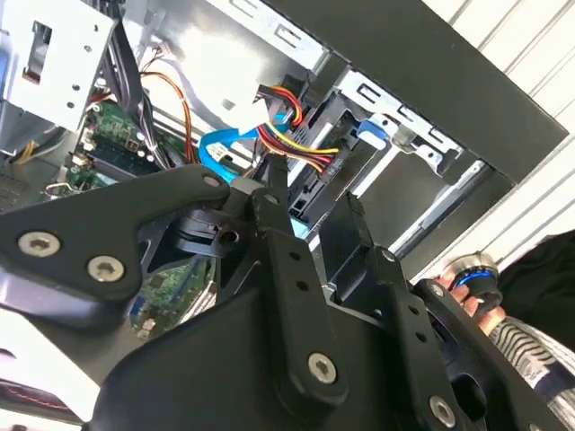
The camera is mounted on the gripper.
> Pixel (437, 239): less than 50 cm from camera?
Yes.
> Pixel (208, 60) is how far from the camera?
31.5 cm.
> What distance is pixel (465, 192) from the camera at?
20.4 cm.
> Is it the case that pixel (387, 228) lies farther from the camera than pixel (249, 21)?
Yes.
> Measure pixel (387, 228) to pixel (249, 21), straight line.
16.8 cm.
